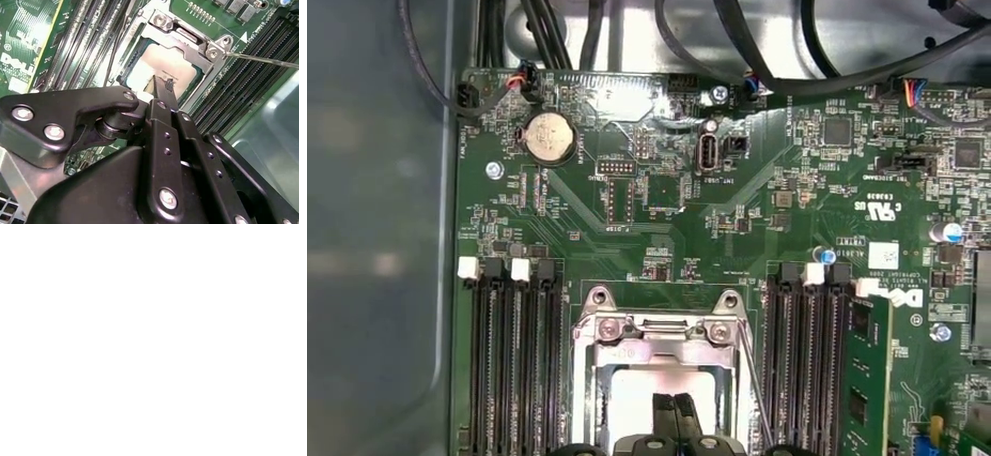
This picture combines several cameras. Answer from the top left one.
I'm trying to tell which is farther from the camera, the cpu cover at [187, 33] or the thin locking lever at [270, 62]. The cpu cover
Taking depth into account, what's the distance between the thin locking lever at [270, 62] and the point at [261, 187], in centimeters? 6.7 centimeters
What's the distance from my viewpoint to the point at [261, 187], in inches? 3.8 inches
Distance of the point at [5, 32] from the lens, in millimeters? 154 millimeters
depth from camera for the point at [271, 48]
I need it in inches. 6.4 inches
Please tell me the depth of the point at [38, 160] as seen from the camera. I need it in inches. 2.6 inches
